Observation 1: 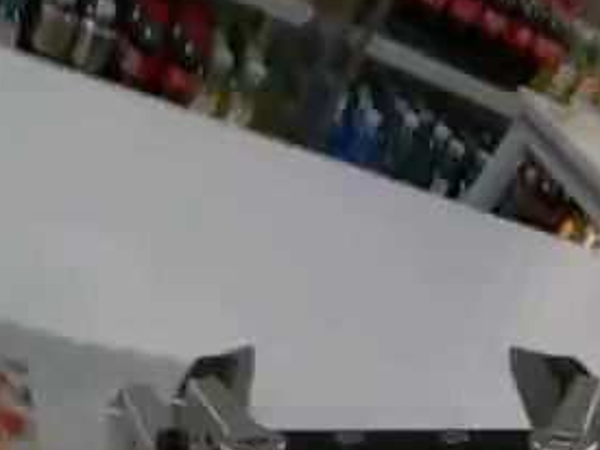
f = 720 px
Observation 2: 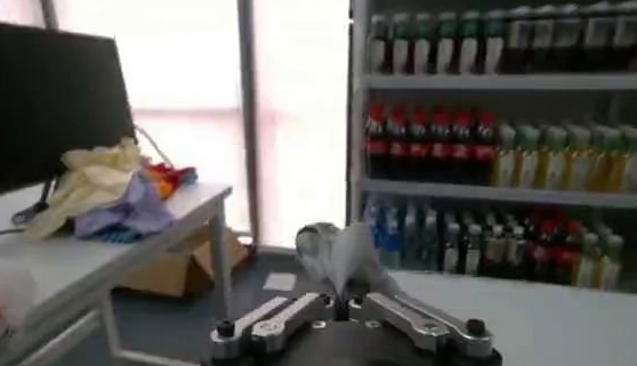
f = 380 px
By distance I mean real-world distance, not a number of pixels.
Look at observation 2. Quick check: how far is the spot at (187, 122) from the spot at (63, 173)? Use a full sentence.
Going straight from the spot at (187, 122) to the spot at (63, 173) covers 134.7 centimeters.

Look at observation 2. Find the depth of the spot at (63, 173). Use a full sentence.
The spot at (63, 173) has a depth from the camera of 85.4 centimeters.

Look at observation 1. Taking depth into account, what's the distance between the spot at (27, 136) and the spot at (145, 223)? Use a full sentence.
The distance from the spot at (27, 136) to the spot at (145, 223) is 8.8 centimeters.

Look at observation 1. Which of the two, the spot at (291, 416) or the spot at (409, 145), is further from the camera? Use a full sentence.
Comparing the spot at (409, 145) and the spot at (291, 416), the more distant object is the spot at (409, 145).

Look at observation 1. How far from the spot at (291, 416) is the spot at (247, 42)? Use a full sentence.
The spot at (247, 42) and the spot at (291, 416) are 118.4 centimeters apart.

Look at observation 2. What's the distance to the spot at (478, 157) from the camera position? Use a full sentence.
The spot at (478, 157) appears at a camera distance of 126.1 centimeters.

